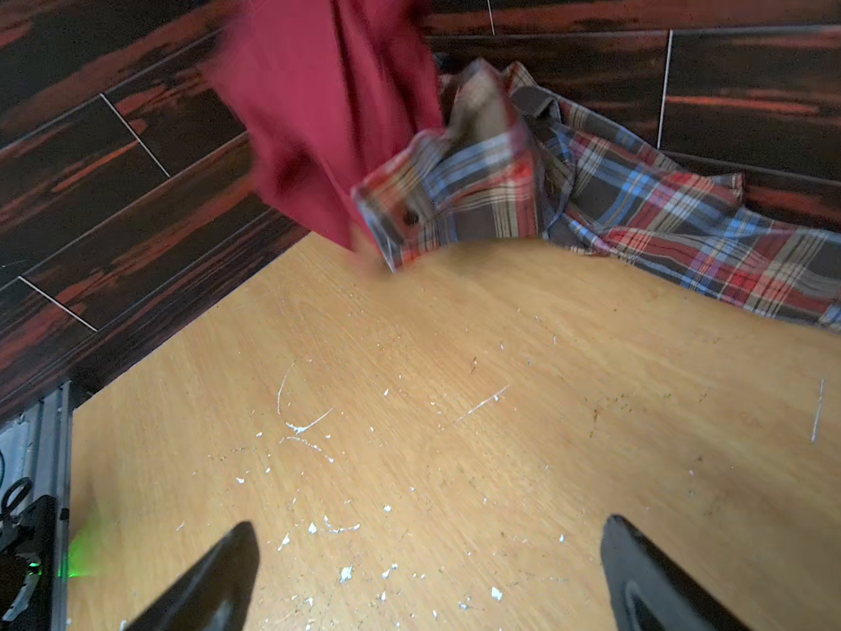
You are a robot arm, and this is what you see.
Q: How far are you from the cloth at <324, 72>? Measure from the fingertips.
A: 35.0 cm.
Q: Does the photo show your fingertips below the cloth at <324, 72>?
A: Yes.
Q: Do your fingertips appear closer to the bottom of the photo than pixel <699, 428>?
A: Yes.
